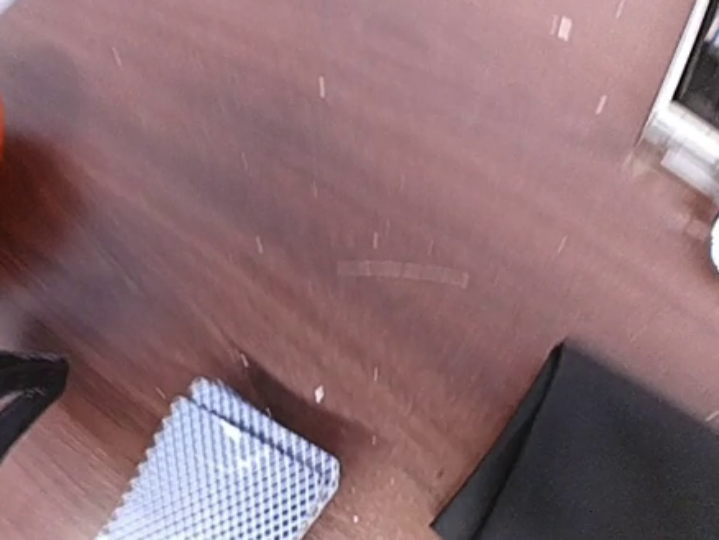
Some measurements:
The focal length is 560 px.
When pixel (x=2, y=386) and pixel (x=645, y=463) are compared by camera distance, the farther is pixel (x=645, y=463).
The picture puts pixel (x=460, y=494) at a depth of 7.6 in.
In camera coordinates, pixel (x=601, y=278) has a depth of 9.1 in.
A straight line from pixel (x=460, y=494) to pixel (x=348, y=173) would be 5.8 in long.
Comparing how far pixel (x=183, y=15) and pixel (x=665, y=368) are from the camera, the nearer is pixel (x=665, y=368).
